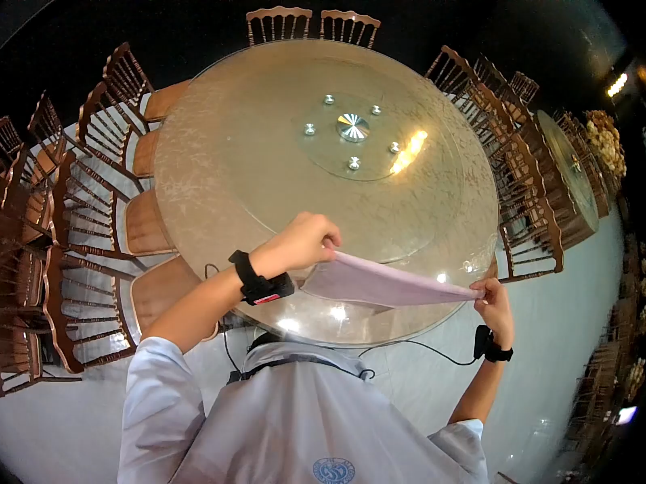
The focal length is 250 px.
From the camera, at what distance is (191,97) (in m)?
0.841

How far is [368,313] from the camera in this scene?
2.404 ft

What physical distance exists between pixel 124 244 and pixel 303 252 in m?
1.022

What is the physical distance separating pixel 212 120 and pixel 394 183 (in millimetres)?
760

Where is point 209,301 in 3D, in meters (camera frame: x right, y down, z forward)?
(-0.136, 0.073, 0.272)

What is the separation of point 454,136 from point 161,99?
171.1cm

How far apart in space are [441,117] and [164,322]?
147.5cm

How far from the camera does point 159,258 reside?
1246mm

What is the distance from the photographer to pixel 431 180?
970 millimetres

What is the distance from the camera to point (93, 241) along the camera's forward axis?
4.135 ft

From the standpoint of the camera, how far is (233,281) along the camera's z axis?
0.295m

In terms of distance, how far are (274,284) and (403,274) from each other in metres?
0.238

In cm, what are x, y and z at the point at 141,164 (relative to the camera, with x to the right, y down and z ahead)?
(-94.7, -40.7, 101.0)

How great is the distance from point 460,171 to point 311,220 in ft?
3.421

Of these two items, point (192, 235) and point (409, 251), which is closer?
point (192, 235)

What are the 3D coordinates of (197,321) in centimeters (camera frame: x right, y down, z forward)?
(-15.1, 9.9, 26.8)

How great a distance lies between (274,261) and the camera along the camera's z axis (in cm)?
30.1

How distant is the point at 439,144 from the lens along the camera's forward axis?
3.450ft

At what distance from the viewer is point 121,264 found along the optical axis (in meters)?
1.175
